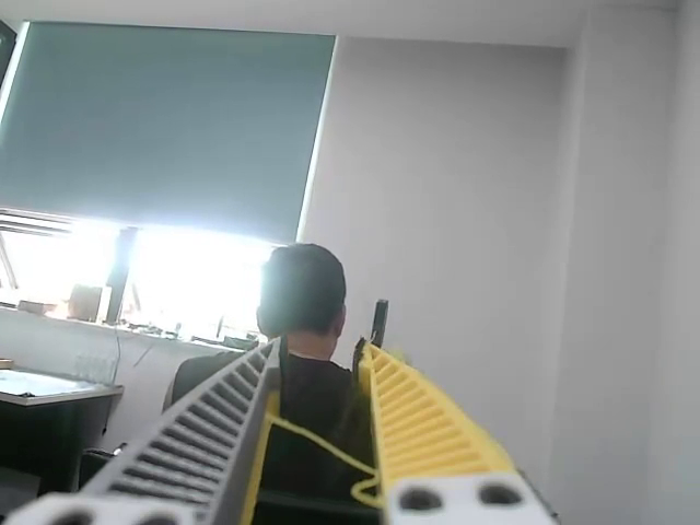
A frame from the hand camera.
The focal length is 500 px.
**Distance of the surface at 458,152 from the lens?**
191.6 centimetres.

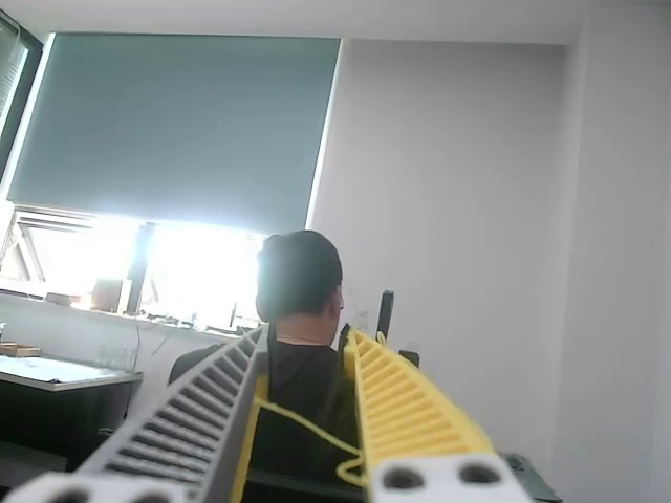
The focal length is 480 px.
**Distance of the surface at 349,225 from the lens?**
193.4 centimetres.

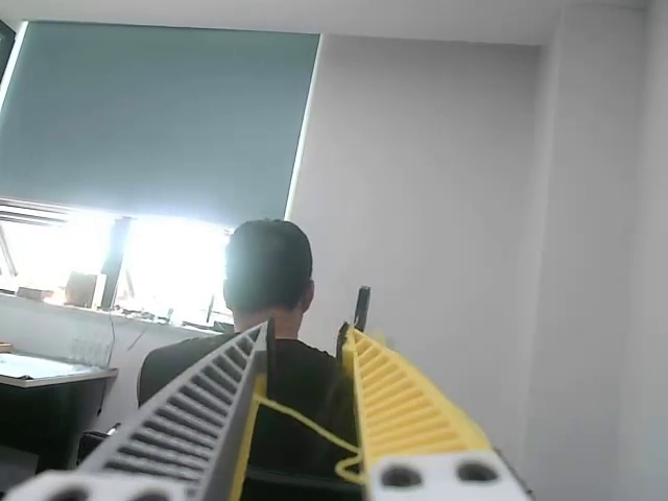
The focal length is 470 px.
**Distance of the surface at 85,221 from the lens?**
226.0 centimetres.

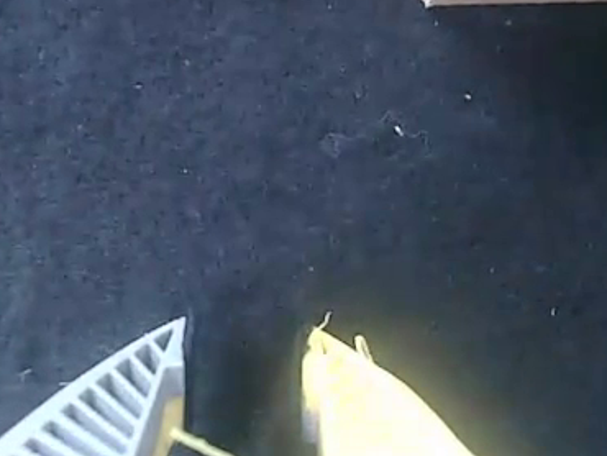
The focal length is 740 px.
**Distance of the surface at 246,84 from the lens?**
13.9 centimetres.

